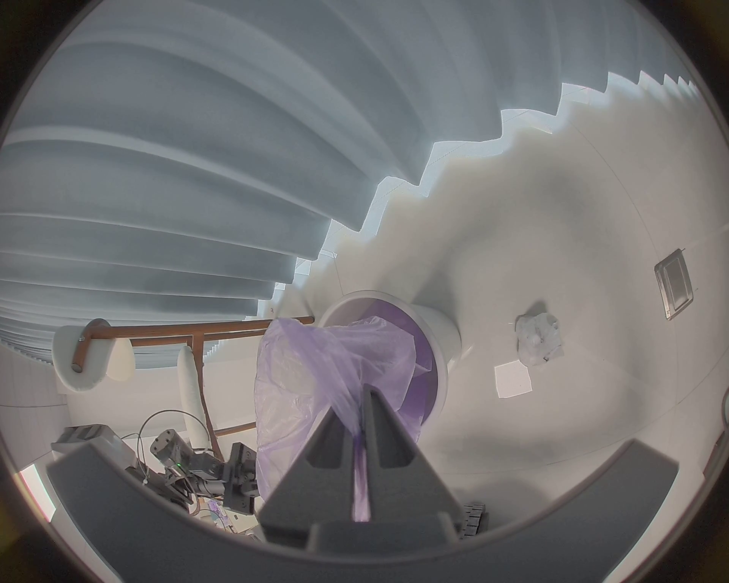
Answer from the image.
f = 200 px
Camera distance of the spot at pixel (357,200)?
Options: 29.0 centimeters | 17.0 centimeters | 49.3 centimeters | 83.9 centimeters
49.3 centimeters
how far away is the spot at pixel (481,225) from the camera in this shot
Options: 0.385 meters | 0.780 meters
0.385 meters
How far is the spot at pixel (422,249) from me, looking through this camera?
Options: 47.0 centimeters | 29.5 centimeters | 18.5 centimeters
47.0 centimeters
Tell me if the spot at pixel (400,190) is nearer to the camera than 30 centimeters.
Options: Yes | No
No
